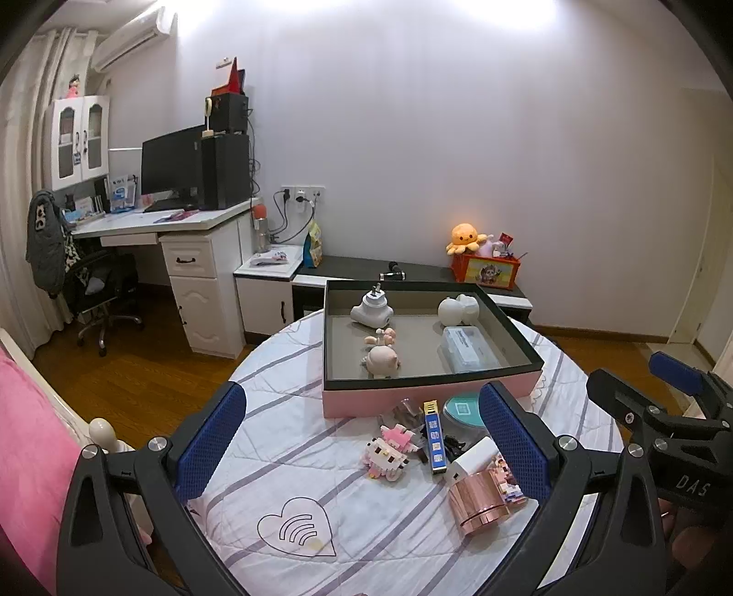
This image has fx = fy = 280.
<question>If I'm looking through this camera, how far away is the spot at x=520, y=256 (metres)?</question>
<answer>About 1.47 meters.</answer>
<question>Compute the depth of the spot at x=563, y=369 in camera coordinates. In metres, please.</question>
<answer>About 0.37 meters.</answer>
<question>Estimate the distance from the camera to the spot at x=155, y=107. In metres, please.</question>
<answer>About 1.17 meters.</answer>
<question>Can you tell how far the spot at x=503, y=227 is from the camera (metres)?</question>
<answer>About 1.41 meters.</answer>
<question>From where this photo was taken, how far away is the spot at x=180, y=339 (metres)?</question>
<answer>About 1.44 meters.</answer>
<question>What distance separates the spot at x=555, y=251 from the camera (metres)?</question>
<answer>About 1.42 meters.</answer>
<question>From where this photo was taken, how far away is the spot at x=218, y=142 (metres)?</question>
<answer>About 1.02 meters.</answer>
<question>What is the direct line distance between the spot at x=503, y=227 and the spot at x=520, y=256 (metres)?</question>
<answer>About 0.22 meters.</answer>
